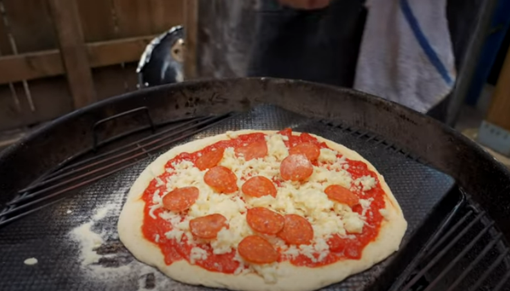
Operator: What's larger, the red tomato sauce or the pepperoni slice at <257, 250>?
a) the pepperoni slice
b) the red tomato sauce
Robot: b) the red tomato sauce
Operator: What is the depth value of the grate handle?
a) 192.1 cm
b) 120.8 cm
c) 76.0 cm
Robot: c) 76.0 cm
